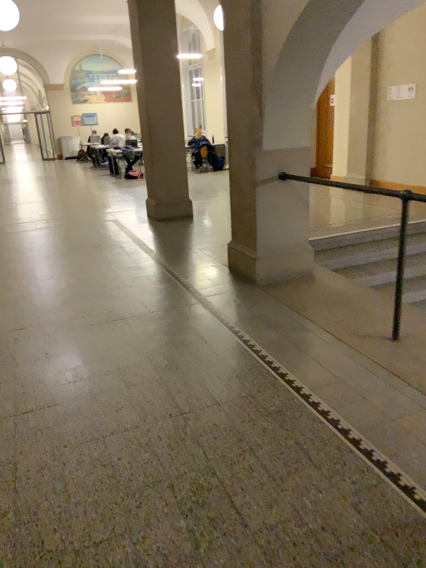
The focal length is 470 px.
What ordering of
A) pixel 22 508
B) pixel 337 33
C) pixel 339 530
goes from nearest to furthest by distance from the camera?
1. pixel 339 530
2. pixel 22 508
3. pixel 337 33

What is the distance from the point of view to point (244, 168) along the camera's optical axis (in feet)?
13.1

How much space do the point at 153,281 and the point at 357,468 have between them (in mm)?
2834

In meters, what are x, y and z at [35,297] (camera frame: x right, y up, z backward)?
(-1.58, -0.17, -4.20)

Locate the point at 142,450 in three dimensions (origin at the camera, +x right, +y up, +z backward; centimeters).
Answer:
(-32, -79, -216)

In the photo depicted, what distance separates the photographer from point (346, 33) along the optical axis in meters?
3.48

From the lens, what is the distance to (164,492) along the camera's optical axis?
190 cm

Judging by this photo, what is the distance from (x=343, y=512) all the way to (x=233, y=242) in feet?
9.64

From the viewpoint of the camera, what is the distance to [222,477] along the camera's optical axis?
196 centimetres

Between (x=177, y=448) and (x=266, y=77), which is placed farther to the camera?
(x=266, y=77)

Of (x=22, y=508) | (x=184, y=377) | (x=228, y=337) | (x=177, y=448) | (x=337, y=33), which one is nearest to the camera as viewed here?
(x=22, y=508)

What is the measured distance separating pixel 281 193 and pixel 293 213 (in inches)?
8.3

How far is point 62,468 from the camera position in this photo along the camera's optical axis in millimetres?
2084

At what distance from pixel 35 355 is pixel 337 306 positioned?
2211 millimetres

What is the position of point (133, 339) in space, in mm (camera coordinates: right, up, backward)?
(-553, -432, -3291)

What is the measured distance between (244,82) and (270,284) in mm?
1694

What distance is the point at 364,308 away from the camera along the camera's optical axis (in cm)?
354

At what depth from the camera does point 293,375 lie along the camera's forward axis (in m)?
2.70

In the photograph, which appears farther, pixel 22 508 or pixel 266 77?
pixel 266 77

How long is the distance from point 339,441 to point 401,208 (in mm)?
1528

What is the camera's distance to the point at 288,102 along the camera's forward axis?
372cm

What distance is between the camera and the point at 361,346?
298 cm

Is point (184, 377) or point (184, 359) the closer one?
point (184, 377)
